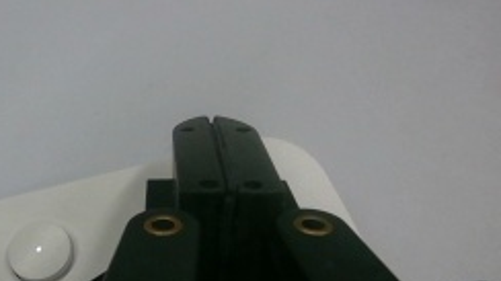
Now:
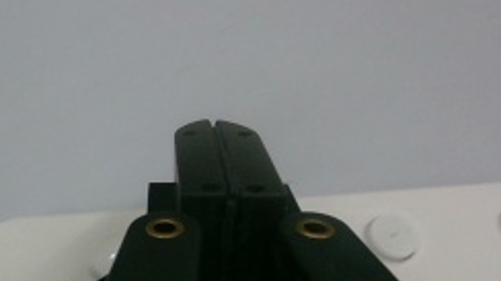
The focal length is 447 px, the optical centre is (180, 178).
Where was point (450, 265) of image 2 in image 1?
hidden
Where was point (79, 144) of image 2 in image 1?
out of view
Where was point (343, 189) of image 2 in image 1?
[64, 180]
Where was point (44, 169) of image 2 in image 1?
out of view
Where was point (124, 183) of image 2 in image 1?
out of view
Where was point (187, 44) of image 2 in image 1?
out of view
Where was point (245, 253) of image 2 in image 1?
on the gripper
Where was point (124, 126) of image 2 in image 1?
out of view
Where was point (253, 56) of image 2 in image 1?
out of view
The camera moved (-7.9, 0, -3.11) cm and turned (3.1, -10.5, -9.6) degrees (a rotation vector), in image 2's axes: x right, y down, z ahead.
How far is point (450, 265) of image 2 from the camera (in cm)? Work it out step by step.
In image 1: hidden, so can't triangulate
Depth by eye ≈ 13.3 cm
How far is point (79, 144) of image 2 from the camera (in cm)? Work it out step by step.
In image 1: out of view, so can't triangulate
Depth by eye ≈ 20.3 cm
